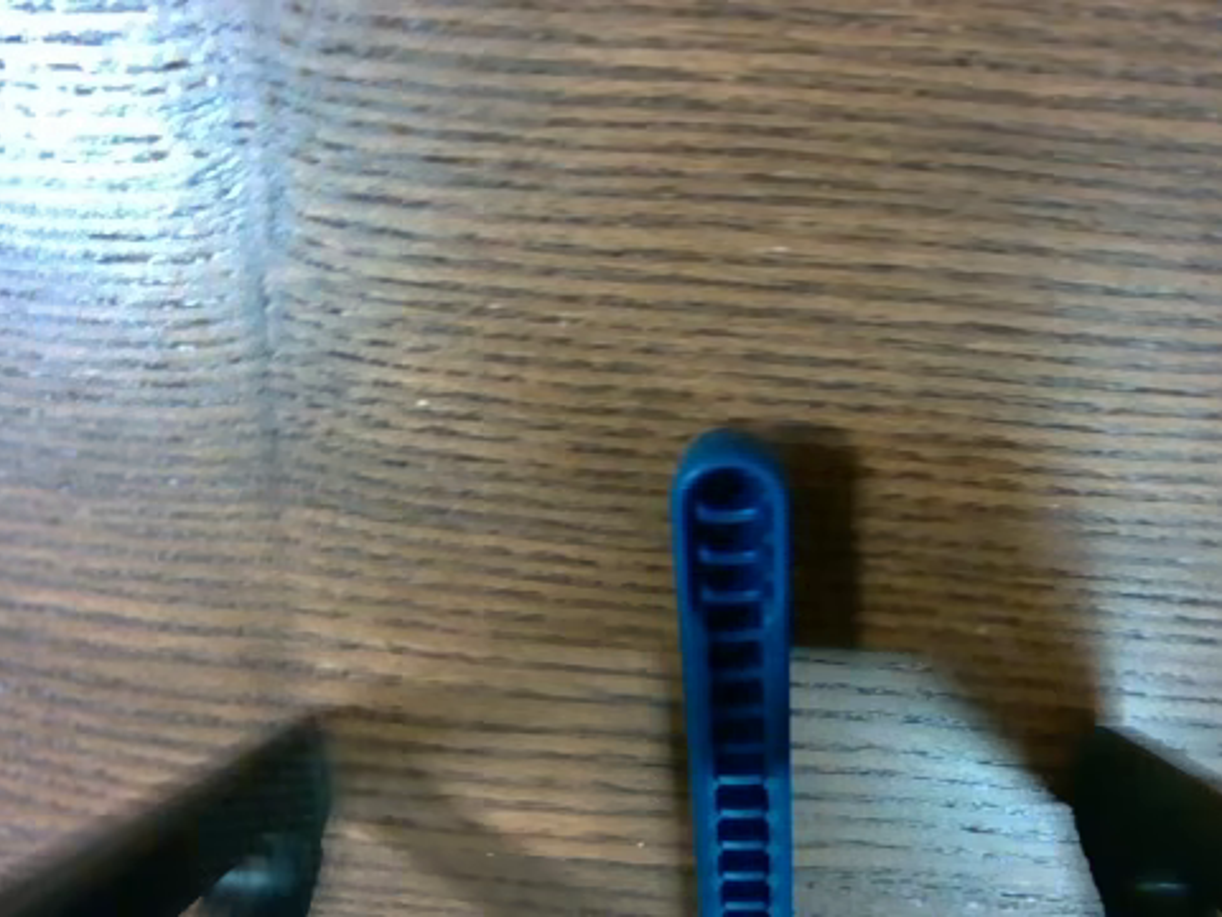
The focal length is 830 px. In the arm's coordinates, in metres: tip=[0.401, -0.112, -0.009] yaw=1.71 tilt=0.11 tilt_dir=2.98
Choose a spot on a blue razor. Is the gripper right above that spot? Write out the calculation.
Blue razor: pixel (734, 599)
Going straight down, the gripper lands at: (718, 759)
Gap right in the picture ≈ 0.002 m
Gap up in the picture ≈ 0.026 m
Picture right, in the arm's axes = (cos(yaw), sin(yaw)) = (cos(1.71), sin(1.71)) = (-0.139, 0.990)
Picture up, in the arm's axes = (-sin(yaw), cos(yaw)) = (-0.990, -0.139)
Move = gap right × picture right + gap up × picture up = 0.002 × (-0.139, 0.990) + 0.026 × (-0.990, -0.139) = (-0.026, -0.002) m
Goal = tip + move = (0.401, -0.112) + (-0.026, -0.002) = (0.375, -0.114) m
Distance to move = √((-0.026)² + (-0.002)²) = 0.026 m
Lined up (within 0.02 m)? 0.026 ≥ 0.02, so no
